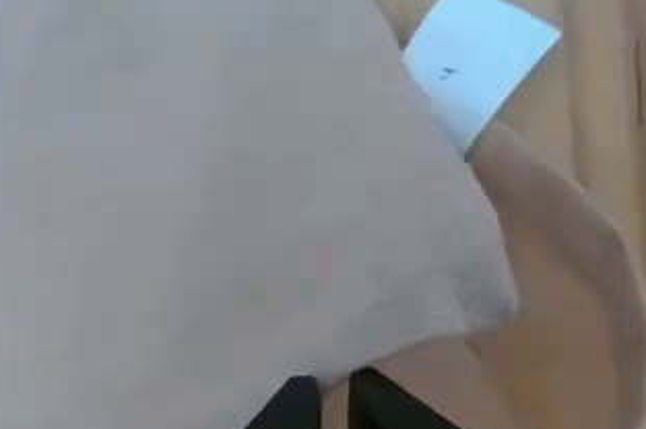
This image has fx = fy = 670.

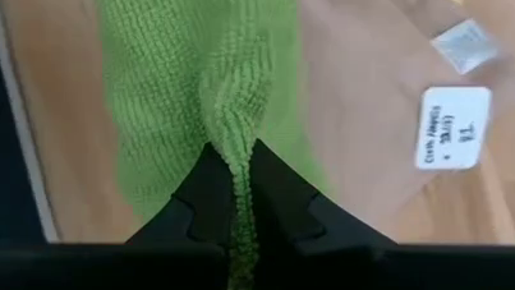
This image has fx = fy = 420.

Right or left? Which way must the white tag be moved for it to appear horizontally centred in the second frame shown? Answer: Left.
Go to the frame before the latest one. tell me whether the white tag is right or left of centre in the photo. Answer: Right.
